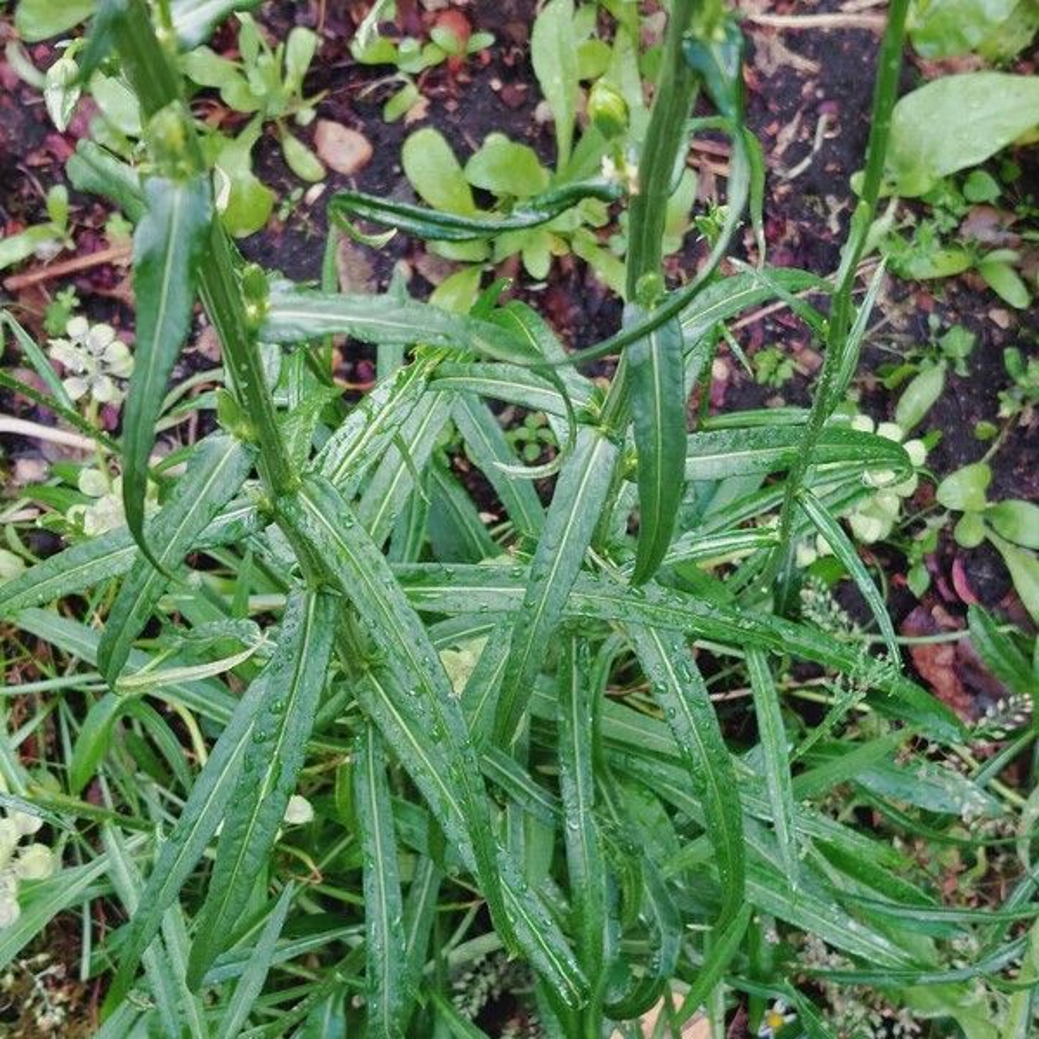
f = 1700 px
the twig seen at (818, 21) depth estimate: 702 mm
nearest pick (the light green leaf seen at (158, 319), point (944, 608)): The light green leaf seen at (158, 319)
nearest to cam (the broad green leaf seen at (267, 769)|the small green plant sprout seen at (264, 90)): The broad green leaf
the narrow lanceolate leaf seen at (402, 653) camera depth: 390 mm
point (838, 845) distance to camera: 532 mm
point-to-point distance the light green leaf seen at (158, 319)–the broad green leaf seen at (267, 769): 131 mm
